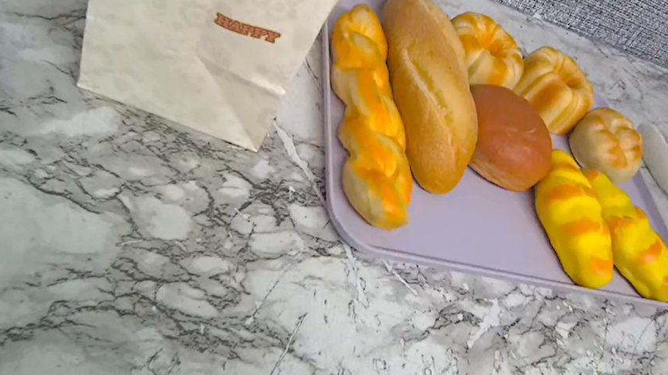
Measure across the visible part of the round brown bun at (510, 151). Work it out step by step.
Actual size ≈ 8.2 cm
Edges: (510, 190), (511, 90)
Size in the image = √((511 - 510)² + (190 - 90)²) = 100 px
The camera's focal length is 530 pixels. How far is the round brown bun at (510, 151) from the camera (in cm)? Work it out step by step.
Depth = focal length × actual size / size in the image = 530 × 8.2 / 100 = 43.5 cm
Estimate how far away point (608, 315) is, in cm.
43.6
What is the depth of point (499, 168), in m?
0.44
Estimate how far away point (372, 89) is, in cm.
39.6
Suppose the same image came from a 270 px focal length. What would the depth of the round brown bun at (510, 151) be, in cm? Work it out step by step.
Depth = focal length × actual size / size in the image = 270 × 8.2 / 100 = 22.1 cm
